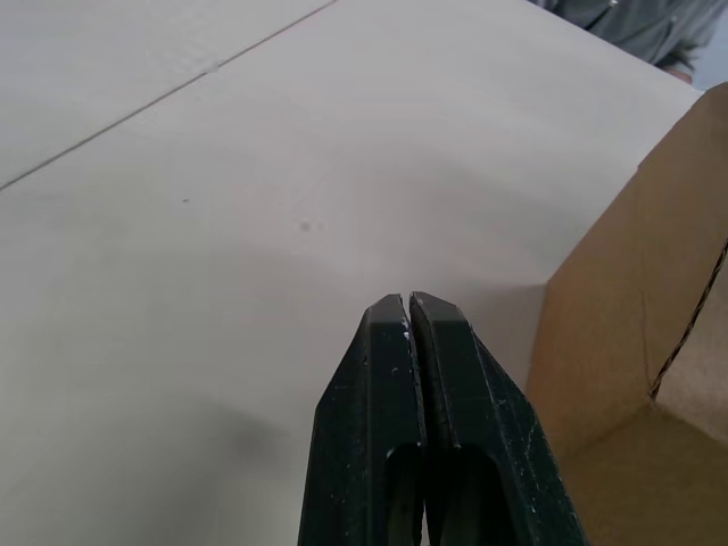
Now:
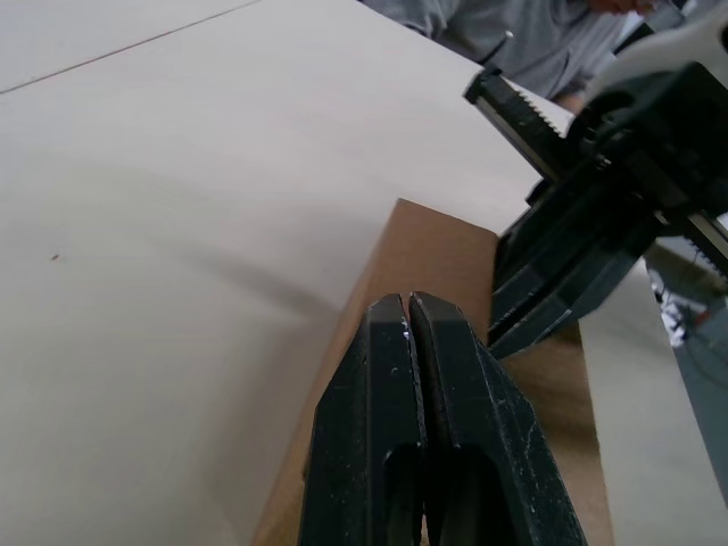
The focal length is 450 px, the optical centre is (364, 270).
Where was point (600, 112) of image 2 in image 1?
out of view
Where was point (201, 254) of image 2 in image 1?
[422, 222]
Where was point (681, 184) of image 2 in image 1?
out of view
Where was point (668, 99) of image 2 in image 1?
out of view
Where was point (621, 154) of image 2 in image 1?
out of view
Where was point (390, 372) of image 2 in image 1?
on the gripper
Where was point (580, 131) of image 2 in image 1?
out of view
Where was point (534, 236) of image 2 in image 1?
moved
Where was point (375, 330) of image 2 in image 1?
on the gripper
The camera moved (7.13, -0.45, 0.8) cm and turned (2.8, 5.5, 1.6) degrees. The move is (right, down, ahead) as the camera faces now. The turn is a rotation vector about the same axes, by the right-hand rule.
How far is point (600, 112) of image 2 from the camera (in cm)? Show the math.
In image 1: out of view, so can't triangulate
Depth ~ 13.7 cm
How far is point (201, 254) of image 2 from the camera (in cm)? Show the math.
In image 1: (422, 222)
Lens distortion: small
With the camera's turn undone = (422, 222) rotated by (-2.8, -5.5, -1.6) degrees = (377, 243)
Shift in x = 377 - 201 = 176 px
Pixels from centre = 377 - 364 = 13 px
Depth = (focal length * move right - pixels from centre * move ahead) / shift = (450 * 7.13 - 13 * 0.8) / 176 = (3208.5 - 10.4) / 176 = 3198.1 / 176 = 18.2 cm
